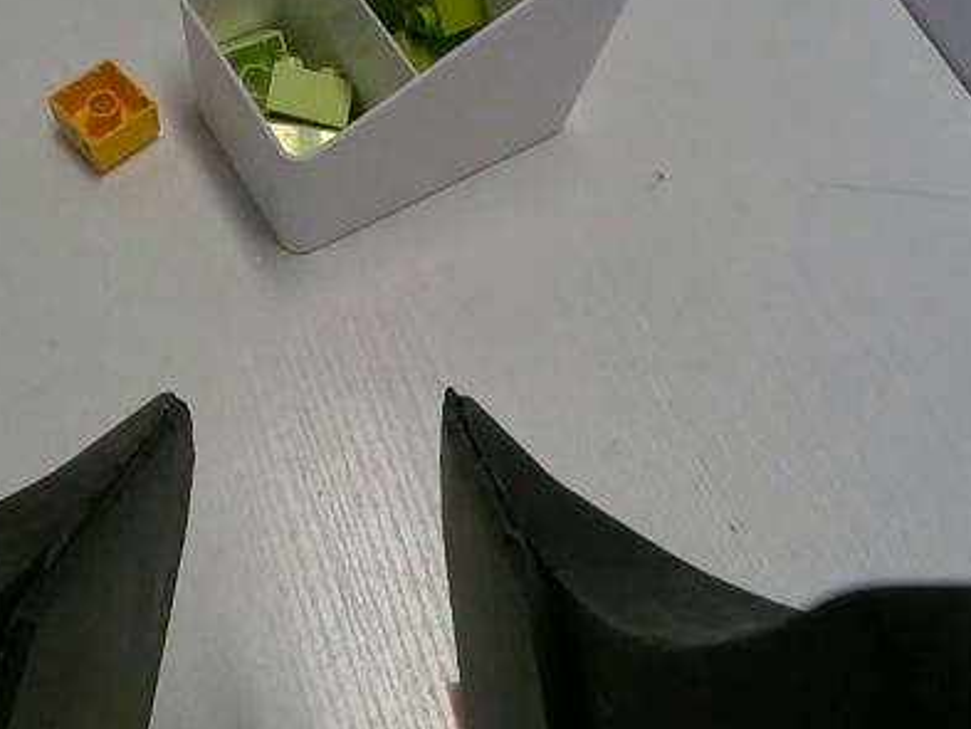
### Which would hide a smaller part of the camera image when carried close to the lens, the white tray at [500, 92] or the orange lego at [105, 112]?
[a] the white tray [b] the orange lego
b

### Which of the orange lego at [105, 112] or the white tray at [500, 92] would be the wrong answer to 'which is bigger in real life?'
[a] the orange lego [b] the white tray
a

